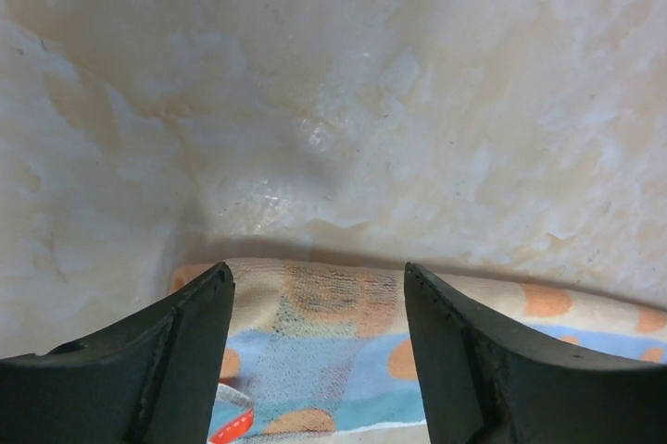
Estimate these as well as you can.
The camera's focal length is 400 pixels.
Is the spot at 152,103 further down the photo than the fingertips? no
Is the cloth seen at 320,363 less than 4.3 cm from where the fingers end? no
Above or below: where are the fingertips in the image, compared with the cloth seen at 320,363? above
